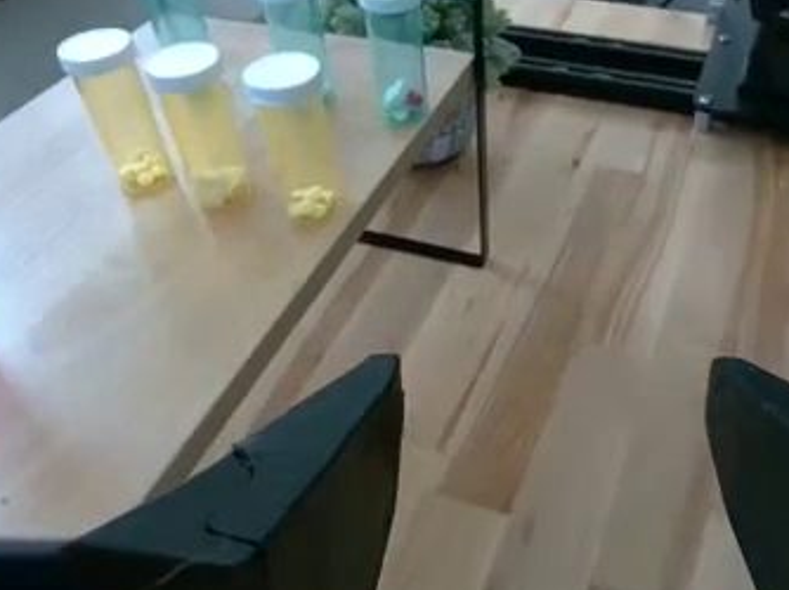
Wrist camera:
Prompt: I'd like the distance from the camera to the yellow bottle located at (284, 76). No need to be exact. Answer in a sentence.
Response: The yellow bottle located at (284, 76) sits about 264 millimeters away.

Prompt: Edge to edge, how wide is the yellow bottle located at (284, 76)? No need to be exact. Tell me briefly.
Response: Looks like 25 millimeters.

Prompt: The yellow bottle located at (284, 76) length? No need to be exact. Tell me briefly.
Response: 63 millimeters, roughly.

